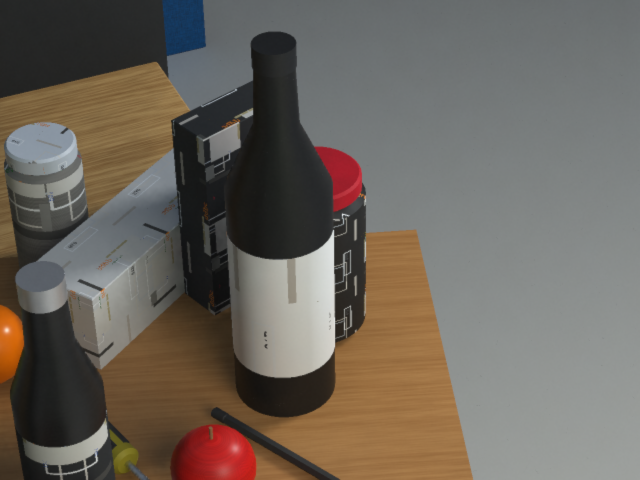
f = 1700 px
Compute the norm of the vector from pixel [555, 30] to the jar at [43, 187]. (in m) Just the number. 2.07
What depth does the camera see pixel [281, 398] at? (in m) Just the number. 1.26
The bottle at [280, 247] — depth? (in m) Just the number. 1.17
